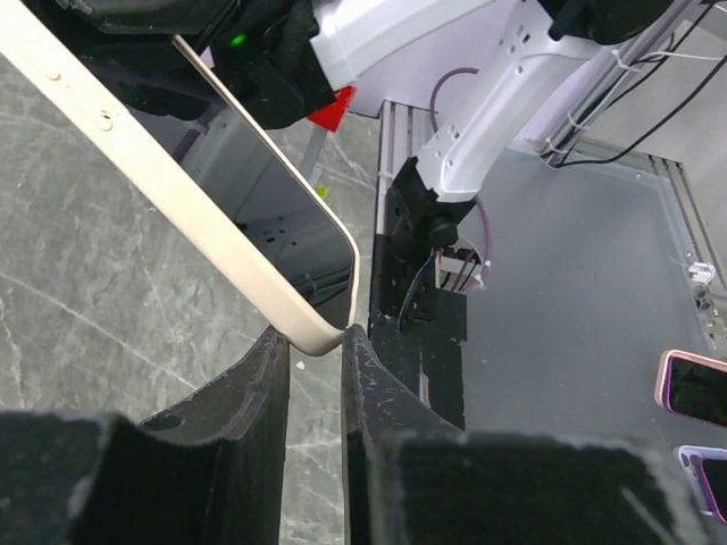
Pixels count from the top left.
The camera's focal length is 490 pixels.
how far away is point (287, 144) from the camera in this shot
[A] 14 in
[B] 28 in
B
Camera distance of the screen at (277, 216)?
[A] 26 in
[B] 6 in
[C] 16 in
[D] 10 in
B
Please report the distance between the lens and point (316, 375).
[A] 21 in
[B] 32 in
A
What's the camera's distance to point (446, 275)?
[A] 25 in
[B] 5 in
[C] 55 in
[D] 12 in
A
